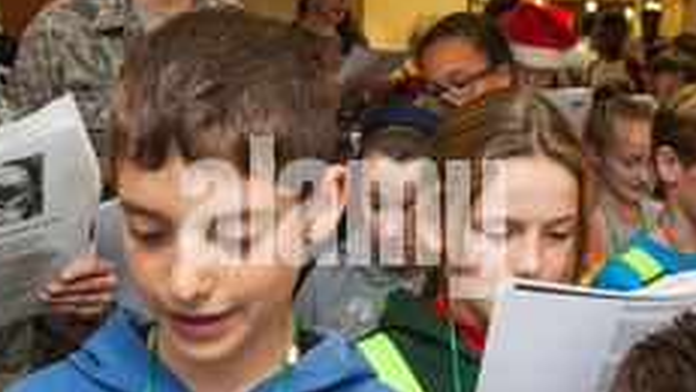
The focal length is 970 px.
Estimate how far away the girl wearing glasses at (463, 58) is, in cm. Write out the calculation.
Endpoints: (416, 73), (506, 39)
Actual span ≈ 23.9 cm
Apparent span = sqrt((506 - 416)^2 + (73 - 39)^2) = 96 px
Depth = focal length * actual span / apparent span = 970 * 23.9 / 96 = 241.5 cm
